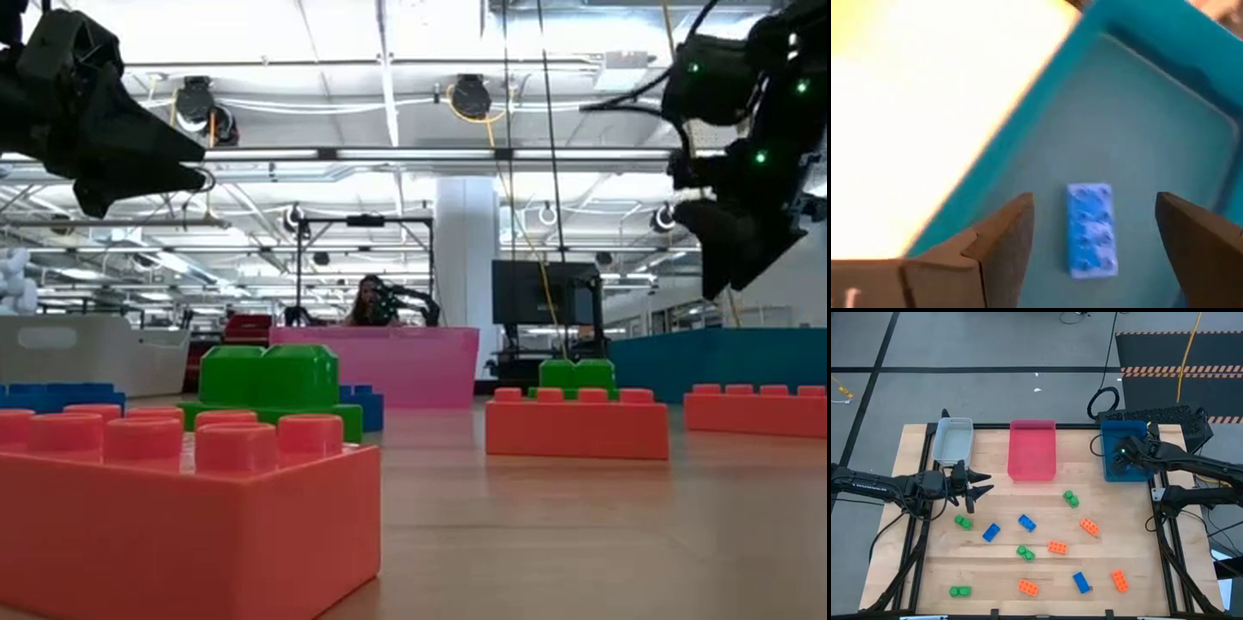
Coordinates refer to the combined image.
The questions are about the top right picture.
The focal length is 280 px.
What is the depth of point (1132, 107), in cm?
23.3
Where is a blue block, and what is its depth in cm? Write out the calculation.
Location: (1091, 230)
Edges: (1086, 182), (1093, 279)
Apparent span = √((1093 - 1086)² + (279 - 182)²) = 97 px
Physical span ≈ 6.3 cm
Distance from the camera = focal length · physical span / apparent span = 280 · 6.3 / 97 = 18.2 cm
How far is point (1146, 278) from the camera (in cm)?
20.2
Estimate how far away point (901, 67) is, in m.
0.20
